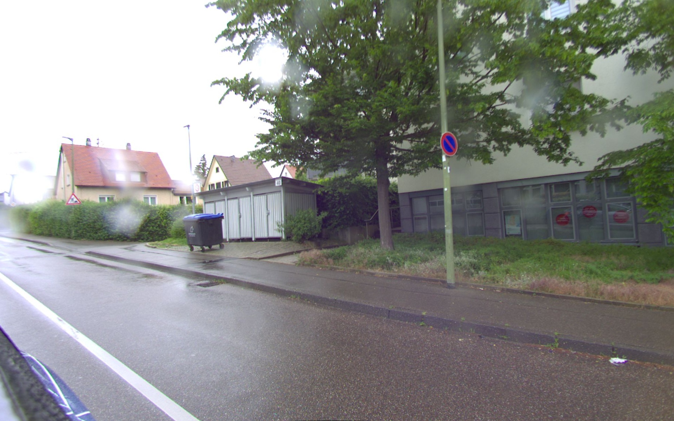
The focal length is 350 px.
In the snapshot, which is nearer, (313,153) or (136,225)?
(313,153)

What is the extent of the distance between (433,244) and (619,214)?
16.5ft

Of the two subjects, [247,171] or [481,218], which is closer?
[481,218]

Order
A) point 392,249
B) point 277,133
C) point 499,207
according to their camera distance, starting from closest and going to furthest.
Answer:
point 392,249, point 277,133, point 499,207

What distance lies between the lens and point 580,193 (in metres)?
10.0

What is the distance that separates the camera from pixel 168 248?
48.0 feet

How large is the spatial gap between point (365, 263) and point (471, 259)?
7.44ft

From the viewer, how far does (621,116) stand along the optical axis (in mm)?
6622

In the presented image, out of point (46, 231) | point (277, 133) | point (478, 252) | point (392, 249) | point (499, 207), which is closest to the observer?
point (478, 252)

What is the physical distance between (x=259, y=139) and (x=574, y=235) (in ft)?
31.3

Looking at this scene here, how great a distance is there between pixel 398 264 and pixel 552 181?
6.15m

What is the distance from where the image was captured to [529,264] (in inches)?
280

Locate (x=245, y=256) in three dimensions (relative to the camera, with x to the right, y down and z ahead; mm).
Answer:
(-2716, 1447, 11046)

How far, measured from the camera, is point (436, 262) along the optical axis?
727cm

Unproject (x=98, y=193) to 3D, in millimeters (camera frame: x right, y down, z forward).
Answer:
(-25799, -1735, 38661)

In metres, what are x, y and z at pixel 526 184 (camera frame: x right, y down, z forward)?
(6.01, -0.77, 10.84)

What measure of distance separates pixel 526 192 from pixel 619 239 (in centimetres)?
261

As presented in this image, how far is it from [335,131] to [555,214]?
726 centimetres

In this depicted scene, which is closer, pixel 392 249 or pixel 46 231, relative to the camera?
pixel 392 249

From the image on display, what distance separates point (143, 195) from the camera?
42212 mm

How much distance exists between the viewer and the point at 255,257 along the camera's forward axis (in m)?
10.4

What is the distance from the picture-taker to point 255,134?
9.59 m

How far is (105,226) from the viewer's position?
20.9 metres
